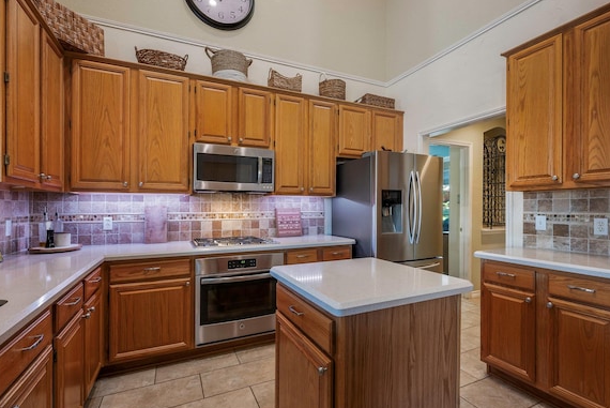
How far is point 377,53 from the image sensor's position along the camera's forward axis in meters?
4.01

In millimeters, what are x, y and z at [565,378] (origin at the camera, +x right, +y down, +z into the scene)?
(1527, 1026, 1771)

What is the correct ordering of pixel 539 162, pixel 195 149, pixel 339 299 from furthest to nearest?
1. pixel 195 149
2. pixel 539 162
3. pixel 339 299

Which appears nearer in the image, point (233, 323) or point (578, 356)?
point (578, 356)

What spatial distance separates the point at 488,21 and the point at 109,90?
3.41 meters

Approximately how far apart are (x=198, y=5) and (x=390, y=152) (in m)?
2.47

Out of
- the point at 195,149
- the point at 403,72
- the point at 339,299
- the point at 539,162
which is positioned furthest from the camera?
the point at 403,72

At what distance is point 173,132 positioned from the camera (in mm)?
2521

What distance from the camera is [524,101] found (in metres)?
2.22

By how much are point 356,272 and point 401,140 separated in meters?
2.66

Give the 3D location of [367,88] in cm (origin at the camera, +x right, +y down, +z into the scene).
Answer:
(83, -154, 394)

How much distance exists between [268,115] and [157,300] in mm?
1914

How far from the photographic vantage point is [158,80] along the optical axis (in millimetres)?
2476

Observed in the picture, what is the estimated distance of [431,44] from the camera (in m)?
3.39

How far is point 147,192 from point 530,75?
310cm

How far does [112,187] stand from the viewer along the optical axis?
7.66 feet

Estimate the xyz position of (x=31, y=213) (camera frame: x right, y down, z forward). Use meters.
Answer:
(-2.20, 0.08, 2.29)

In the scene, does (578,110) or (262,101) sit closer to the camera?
(578,110)

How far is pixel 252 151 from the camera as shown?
279cm

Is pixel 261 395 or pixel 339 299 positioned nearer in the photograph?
pixel 339 299

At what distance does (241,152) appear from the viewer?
2733 millimetres

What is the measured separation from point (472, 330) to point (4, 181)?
3826 mm

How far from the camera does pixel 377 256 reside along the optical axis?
2.84 meters
